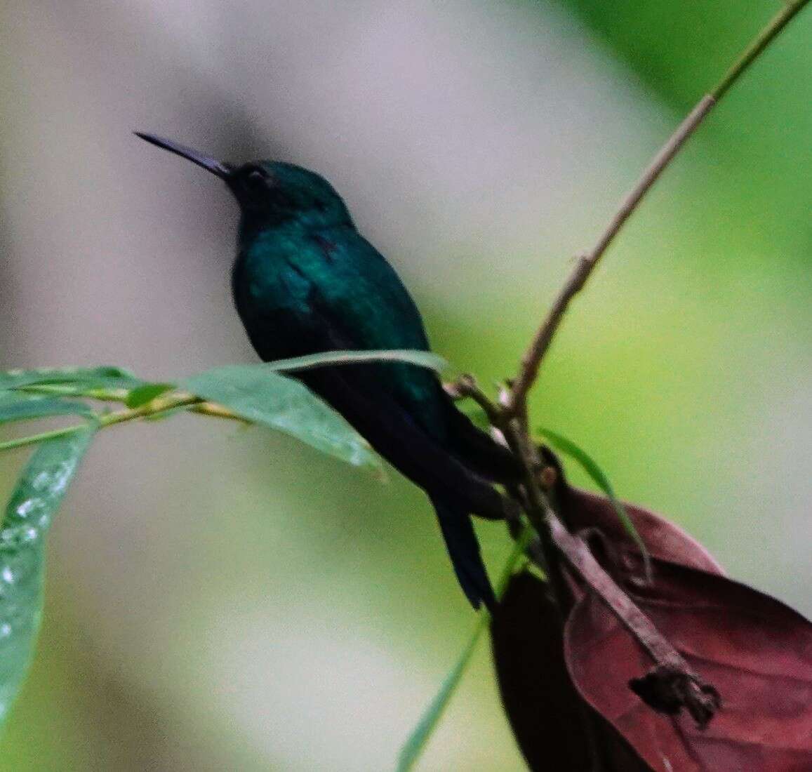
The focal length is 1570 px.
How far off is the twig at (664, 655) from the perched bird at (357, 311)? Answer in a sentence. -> As the crow flies, the perched bird at (357, 311) to the twig at (664, 655) is 9.2 centimetres.
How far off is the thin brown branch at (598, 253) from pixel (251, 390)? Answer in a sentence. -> As the crow flies, pixel (251, 390) to the thin brown branch at (598, 253) is 8.6 centimetres.
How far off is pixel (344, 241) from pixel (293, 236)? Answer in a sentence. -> As the crow flies, pixel (293, 236) to pixel (344, 241) is 1.1 centimetres.
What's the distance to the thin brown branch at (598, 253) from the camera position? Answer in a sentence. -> The thin brown branch at (598, 253) has a depth from the camera of 28.3 centimetres.
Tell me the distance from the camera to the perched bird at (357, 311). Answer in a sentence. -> The perched bird at (357, 311) lies at roughly 31.0 centimetres from the camera.
